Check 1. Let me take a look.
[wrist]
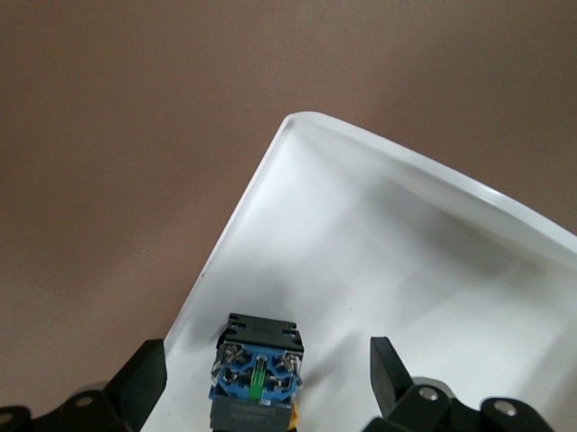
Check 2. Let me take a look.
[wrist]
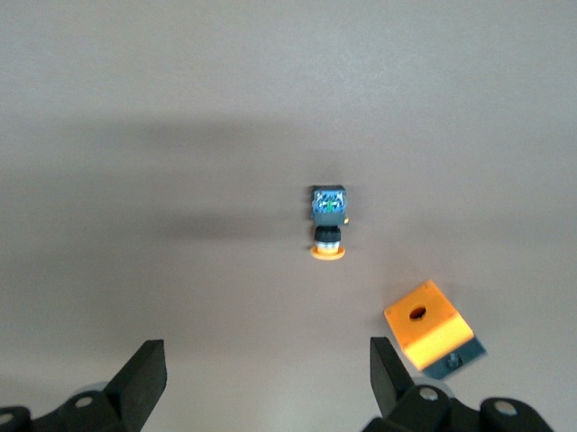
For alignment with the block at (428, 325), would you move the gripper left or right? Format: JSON {"result": "right"}
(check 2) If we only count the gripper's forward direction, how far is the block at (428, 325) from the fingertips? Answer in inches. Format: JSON {"result_in": 7.9}
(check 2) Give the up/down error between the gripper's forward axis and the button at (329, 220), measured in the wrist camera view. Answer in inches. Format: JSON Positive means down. {"down_in": -1.2}
